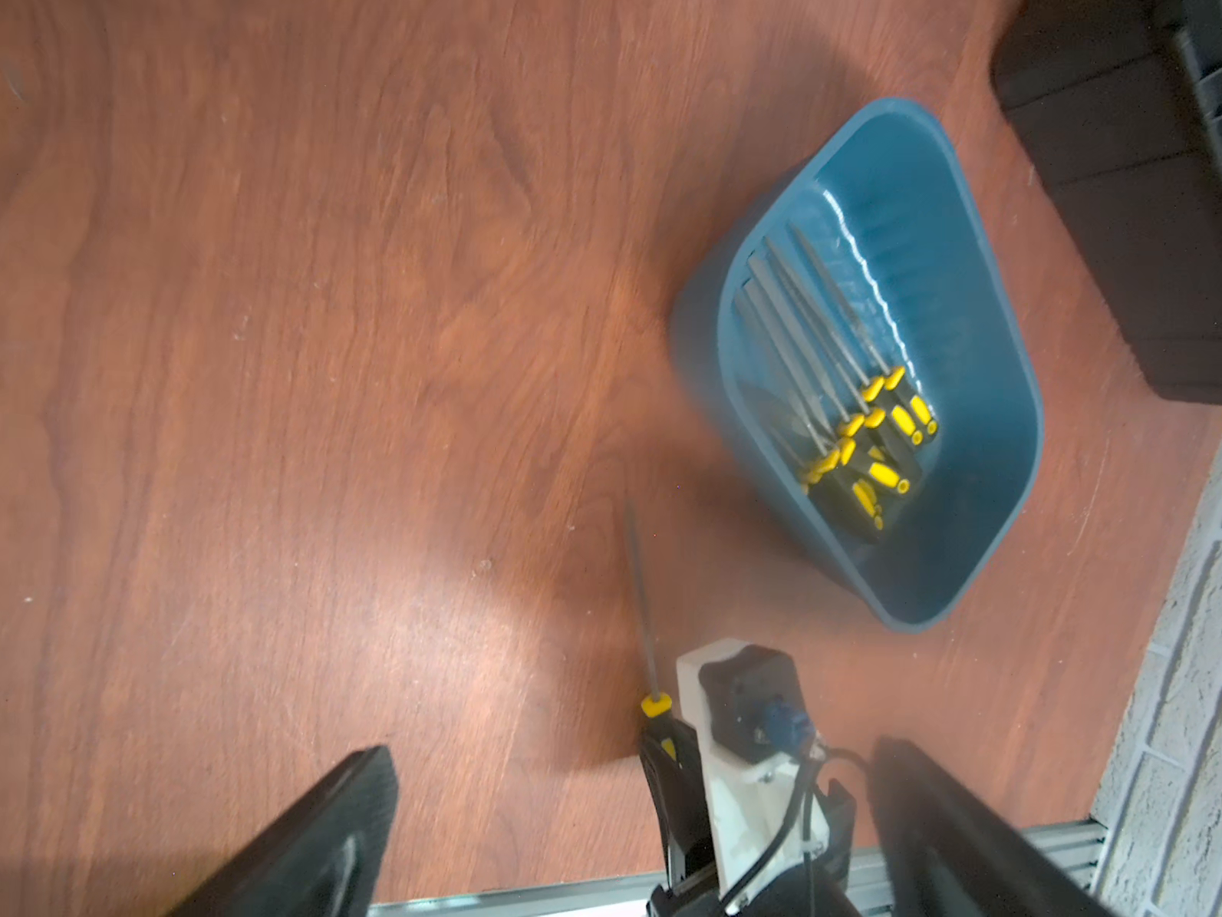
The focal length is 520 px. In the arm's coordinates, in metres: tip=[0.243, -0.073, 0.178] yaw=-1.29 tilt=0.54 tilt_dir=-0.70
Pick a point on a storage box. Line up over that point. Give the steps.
Storage box: at (979, 474)
Going straight down, the gripper lands at: (477, 516)
Error right in the picture ≈ 0.308 m
Error up in the picture ≈ 0.001 m
Picture right, in the arm's axes = (cos(yaw), sin(yaw)) = (cos(-1.29), sin(-1.29)) = (0.277, -0.961)
Picture up, in the arm's axes = (-sin(yaw), cos(yaw)) = (0.961, 0.277)
Move = error right × picture right + error up × picture up = 0.308 × (0.277, -0.961) + 0.001 × (0.961, 0.277) = (0.086, -0.296) m
Goal = tip + move = (0.243, -0.073) + (0.086, -0.296) = (0.329, -0.369) m
Length of the move = √(0.086² + (-0.296)²) = 0.308 m
Lined up to begin with (within 0.02 m)? 0.308 ≥ 0.02, so no
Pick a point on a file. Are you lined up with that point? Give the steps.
File: at (640, 602)
Going straight down, the gripper lands at: (477, 516)
Error right in the picture ≈ 0.086 m
Error up in the picture ≈ -0.058 m
Picture right, in the arm's axes = (cos(yaw), sin(yaw)) = (cos(-1.29), sin(-1.29)) = (0.277, -0.961)
Picture up, in the arm's axes = (-sin(yaw), cos(yaw)) = (0.961, 0.277)
Move = error right × picture right + error up × picture up = 0.086 × (0.277, -0.961) + (-0.058) × (0.961, 0.277) = (-0.032, -0.099) m
Goal = tip + move = (0.243, -0.073) + (-0.032, -0.099) = (0.211, -0.172) m
Length of the move = √((-0.032)² + (-0.099)²) = 0.104 m
Lined up (within 0.02 m)? 0.104 ≥ 0.02, so no
